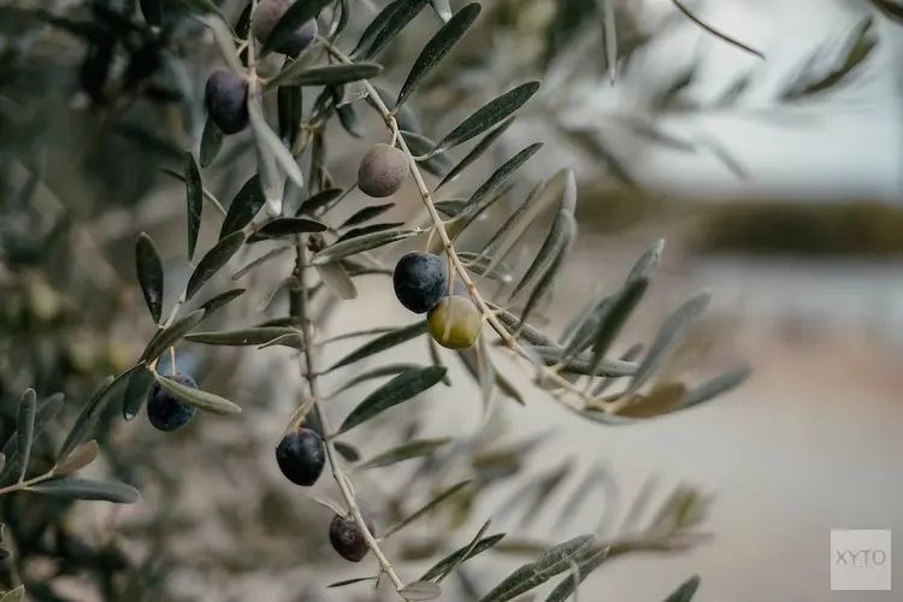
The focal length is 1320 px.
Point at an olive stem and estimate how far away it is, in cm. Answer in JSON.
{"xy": [449, 245], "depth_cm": 44.7}
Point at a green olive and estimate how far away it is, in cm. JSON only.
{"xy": [455, 323], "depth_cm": 44.0}
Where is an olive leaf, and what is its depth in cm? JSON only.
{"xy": [241, 336], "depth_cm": 45.6}
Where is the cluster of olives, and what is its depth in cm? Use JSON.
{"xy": [437, 300], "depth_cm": 46.0}
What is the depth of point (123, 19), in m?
0.644
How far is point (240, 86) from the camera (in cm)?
41.4
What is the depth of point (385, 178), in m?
0.455
